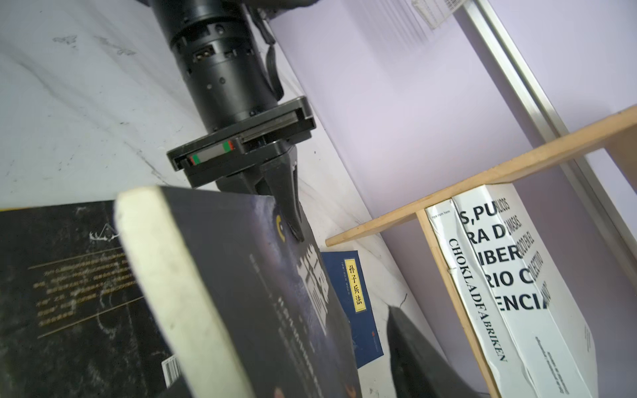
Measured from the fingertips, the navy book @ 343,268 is 0.366 meters away.
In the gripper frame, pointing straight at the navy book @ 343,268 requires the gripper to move down.
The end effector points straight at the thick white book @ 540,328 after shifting 0.245 meters right and 0.142 meters down.
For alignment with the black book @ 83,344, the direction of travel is left.
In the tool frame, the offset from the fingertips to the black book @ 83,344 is 0.200 meters left, 0.110 meters down and 0.058 meters forward.
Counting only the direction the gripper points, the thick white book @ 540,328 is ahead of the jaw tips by 0.089 meters.
